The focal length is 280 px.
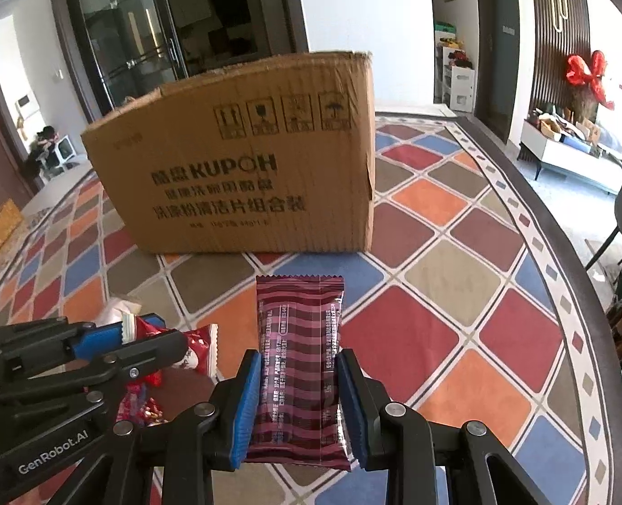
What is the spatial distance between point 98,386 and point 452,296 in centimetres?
22.3

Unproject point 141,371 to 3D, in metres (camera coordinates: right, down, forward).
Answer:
(-0.079, 0.054, 0.104)

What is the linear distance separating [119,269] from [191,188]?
0.153m

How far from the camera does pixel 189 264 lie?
24.9cm

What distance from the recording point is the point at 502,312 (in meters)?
0.175

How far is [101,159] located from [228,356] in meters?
0.193

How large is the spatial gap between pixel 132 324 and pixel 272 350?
80mm

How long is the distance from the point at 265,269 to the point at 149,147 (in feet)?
0.451

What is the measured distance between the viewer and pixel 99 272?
0.262 m

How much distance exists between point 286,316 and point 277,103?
11.8 centimetres

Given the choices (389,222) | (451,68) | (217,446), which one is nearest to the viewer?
(217,446)

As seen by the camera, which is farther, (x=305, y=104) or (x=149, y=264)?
(x=149, y=264)

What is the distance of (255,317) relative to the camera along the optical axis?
0.199 m

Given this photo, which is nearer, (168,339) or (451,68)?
(168,339)

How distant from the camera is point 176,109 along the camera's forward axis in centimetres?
14.8

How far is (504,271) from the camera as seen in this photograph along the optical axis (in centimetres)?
20.2

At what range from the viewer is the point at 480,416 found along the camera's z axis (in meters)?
0.127

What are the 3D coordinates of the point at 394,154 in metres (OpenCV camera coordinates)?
(0.116, -0.137, 0.361)

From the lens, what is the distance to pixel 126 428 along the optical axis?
54mm

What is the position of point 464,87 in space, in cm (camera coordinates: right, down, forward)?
(182.8, -202.3, 254.0)

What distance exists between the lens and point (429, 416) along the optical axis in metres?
0.134

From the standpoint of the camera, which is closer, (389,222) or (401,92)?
(389,222)

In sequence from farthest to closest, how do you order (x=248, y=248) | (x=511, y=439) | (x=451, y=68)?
(x=451, y=68) → (x=248, y=248) → (x=511, y=439)
